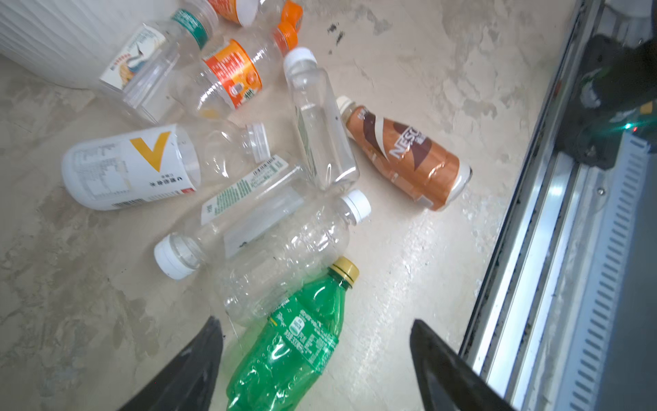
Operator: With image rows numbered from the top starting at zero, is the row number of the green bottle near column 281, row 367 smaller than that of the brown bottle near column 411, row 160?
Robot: No
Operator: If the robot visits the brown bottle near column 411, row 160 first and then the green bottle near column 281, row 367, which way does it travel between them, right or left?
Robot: Left
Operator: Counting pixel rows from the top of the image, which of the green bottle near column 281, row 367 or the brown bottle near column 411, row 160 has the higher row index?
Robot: The green bottle
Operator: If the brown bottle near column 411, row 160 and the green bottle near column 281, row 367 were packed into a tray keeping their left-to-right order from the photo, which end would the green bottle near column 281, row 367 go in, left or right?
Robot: Left
